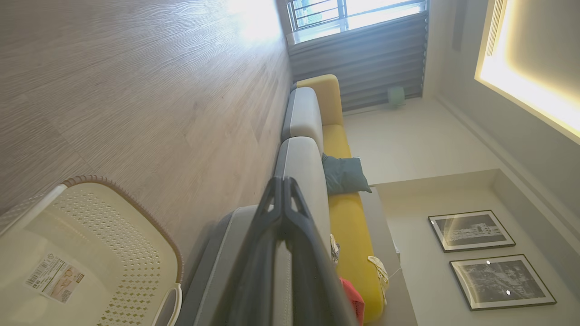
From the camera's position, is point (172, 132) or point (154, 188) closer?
point (154, 188)

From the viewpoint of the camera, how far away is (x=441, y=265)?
1.929m

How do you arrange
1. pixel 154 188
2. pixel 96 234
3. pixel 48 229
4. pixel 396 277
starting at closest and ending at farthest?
1. pixel 48 229
2. pixel 96 234
3. pixel 154 188
4. pixel 396 277

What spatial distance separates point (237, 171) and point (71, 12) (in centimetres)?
81.1

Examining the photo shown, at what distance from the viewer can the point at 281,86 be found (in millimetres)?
2451

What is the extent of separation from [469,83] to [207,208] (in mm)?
3393

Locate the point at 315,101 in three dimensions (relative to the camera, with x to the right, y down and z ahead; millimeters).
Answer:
(302, -621, 2526)

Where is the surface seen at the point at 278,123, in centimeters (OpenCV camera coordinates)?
(-9.3, -30.7, 207.4)

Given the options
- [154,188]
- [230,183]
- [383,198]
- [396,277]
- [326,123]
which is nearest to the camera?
[154,188]

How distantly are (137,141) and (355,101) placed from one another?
141.11 inches

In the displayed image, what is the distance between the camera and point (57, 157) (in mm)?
399

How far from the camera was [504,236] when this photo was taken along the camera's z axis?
1960 mm

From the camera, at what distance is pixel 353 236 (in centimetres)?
168.8

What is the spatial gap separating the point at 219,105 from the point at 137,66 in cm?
44.5

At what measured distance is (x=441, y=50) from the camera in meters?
3.058

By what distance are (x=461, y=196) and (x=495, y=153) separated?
60.1cm

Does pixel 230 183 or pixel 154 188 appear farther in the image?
pixel 230 183

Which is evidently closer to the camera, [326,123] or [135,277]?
[135,277]

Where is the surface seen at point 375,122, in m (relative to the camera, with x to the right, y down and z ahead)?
(1.314, -0.506, 3.360)

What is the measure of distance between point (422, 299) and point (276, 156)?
5.472ft

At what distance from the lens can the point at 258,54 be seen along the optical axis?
1.783 metres

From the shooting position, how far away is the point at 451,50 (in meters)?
2.968

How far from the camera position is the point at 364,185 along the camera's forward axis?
6.669 ft
